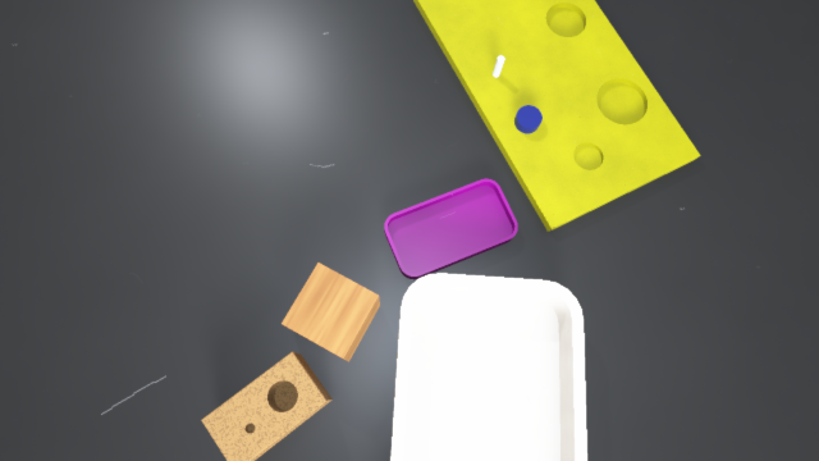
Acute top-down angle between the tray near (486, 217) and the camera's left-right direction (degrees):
23 degrees
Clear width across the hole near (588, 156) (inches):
0.9 in
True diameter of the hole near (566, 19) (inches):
1.3 in
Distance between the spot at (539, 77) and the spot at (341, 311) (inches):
9.3 in
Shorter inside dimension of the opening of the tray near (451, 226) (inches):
1.7 in
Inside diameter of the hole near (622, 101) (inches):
1.5 in
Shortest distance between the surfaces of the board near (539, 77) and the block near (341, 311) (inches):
5.2 in
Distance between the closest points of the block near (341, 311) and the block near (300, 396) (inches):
0.4 in
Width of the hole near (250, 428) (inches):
0.2 in
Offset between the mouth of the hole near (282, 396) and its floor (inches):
0.8 in
